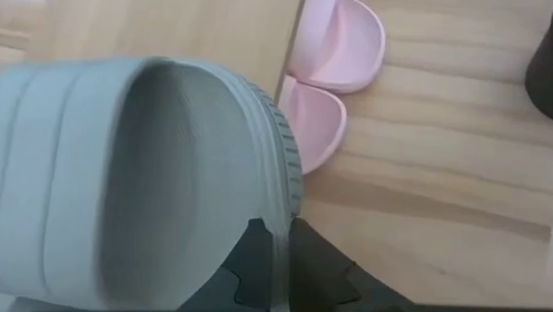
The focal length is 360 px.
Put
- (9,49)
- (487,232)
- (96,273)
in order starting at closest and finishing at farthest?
(96,273)
(487,232)
(9,49)

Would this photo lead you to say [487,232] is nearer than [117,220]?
No

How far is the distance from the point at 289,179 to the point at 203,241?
0.145 ft

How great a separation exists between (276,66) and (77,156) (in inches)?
5.35

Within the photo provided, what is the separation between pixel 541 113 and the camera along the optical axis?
0.325m

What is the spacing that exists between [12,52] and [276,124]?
50.1cm

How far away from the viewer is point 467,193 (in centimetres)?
31.9

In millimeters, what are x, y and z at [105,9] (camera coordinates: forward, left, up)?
(248, 122, 104)

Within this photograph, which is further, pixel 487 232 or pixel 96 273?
pixel 487 232

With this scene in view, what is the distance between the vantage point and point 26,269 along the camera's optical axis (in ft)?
0.347

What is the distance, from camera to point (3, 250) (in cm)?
10.7

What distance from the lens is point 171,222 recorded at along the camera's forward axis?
5.35 inches

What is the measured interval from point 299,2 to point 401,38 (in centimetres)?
17.5

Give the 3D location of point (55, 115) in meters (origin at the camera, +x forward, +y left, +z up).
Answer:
(0.111, 0.072, 0.013)

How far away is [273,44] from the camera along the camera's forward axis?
0.720ft

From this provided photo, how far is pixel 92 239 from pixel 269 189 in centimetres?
5.7

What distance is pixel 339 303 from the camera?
0.061 m

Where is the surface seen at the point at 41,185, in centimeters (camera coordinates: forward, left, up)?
(10.8, 7.5, -0.9)

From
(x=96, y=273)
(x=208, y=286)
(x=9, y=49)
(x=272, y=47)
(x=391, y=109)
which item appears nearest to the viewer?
(x=208, y=286)

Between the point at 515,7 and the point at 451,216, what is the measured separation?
0.201 meters

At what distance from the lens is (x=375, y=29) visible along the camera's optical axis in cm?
34.4

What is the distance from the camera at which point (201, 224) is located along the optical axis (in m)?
0.132

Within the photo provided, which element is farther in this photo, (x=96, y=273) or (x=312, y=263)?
(x=96, y=273)
